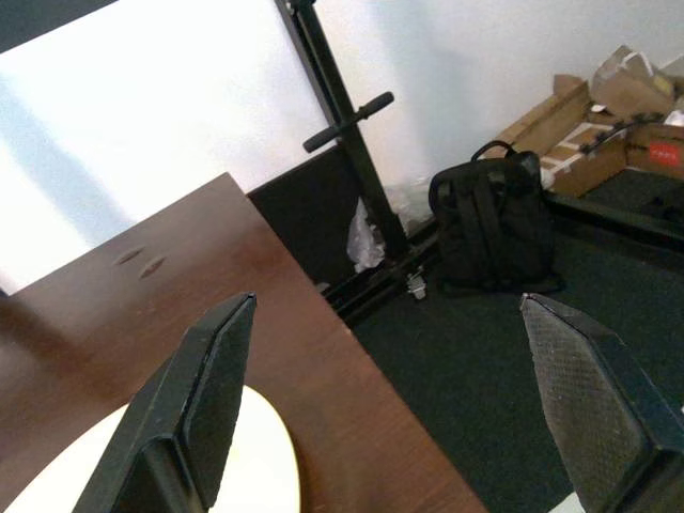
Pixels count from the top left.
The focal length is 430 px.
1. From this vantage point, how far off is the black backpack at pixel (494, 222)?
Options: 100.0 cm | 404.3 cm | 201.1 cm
100.0 cm
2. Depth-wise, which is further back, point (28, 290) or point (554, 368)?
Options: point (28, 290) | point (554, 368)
point (28, 290)
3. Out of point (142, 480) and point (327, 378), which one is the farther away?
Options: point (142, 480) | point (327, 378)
point (327, 378)
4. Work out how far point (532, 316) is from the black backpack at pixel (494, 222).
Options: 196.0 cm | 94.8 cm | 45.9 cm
94.8 cm
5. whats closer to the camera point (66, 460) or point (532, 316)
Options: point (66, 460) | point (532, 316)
point (532, 316)
